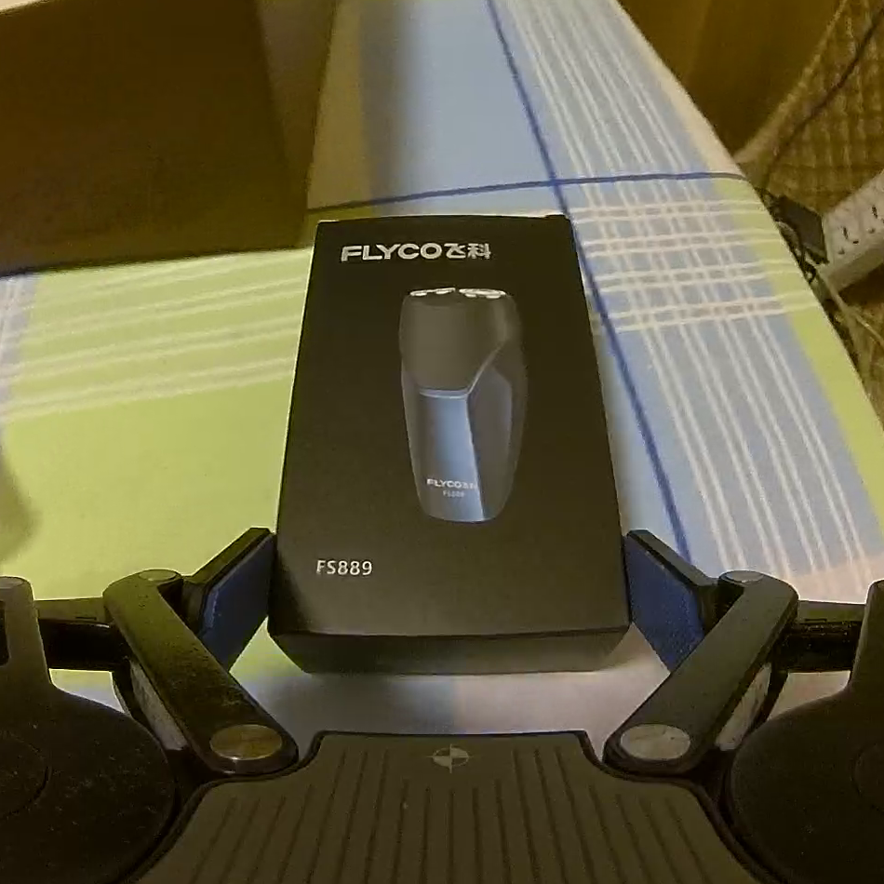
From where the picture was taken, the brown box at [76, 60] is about 6.9in away.
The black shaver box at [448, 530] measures 2.8in across.
